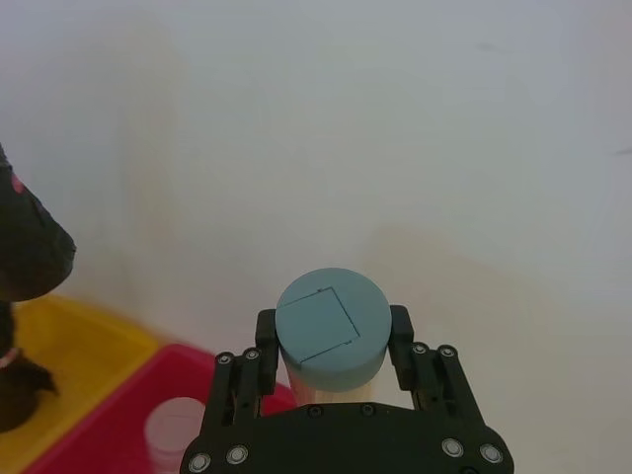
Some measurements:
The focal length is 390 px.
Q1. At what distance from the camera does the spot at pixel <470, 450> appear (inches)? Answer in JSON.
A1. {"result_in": 3.7}

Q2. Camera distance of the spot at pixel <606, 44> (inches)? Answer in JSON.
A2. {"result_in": 7.6}

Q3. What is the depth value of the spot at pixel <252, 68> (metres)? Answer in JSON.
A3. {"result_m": 0.272}

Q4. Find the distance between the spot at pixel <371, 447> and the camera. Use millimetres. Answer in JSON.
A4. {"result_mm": 96}

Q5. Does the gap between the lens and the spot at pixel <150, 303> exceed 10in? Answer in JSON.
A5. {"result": true}

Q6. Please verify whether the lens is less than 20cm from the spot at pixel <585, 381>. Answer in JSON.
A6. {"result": false}

